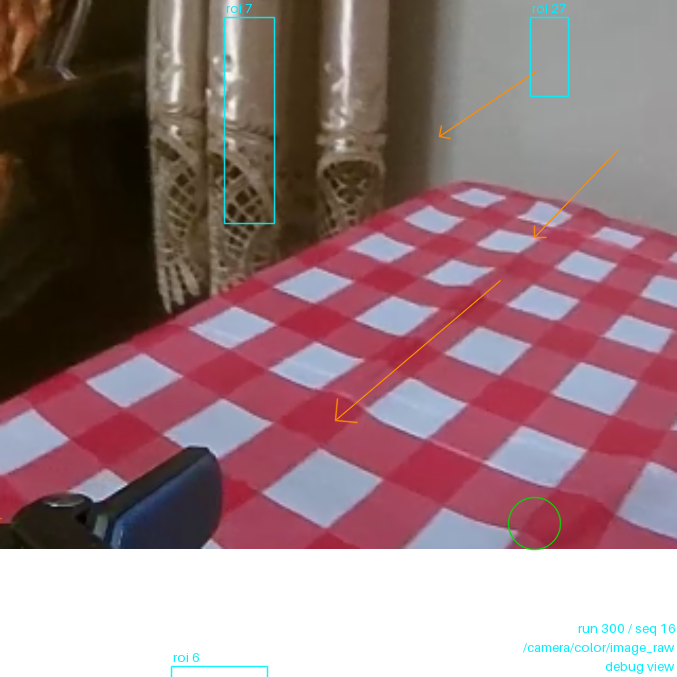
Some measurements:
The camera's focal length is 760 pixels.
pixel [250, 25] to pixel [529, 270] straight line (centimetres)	29.1
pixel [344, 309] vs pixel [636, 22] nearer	pixel [344, 309]
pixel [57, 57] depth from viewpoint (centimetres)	68.4
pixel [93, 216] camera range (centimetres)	70.1
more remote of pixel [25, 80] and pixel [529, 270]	pixel [25, 80]
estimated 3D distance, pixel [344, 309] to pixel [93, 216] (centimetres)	39.4
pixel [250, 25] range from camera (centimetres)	56.3
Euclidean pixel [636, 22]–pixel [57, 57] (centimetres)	52.6
